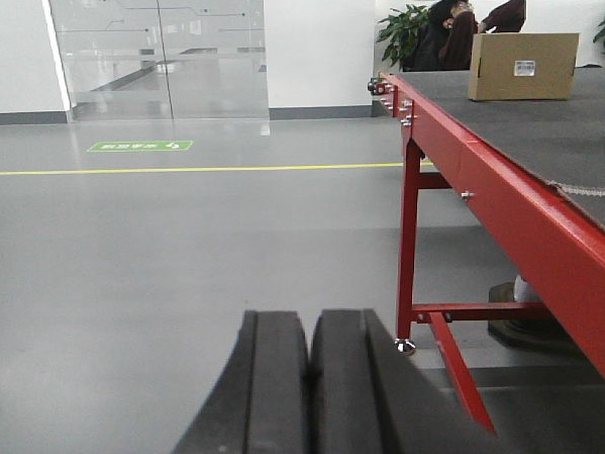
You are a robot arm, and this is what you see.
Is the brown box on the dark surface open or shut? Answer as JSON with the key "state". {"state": "shut"}
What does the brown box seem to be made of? It seems to be made of cardboard.
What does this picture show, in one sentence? A spacious room with a grey floor has a red-framed table or conveyor with a dark top on the right, a brown box on top of it, and dark gripper fingers at the bottom edge.
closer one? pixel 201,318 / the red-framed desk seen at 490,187 the red-framed desk seen at 490,187
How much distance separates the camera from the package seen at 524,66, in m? about 1.187 m
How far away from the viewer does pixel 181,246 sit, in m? about 2.210 m
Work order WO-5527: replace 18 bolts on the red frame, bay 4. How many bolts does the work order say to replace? 18 bolts
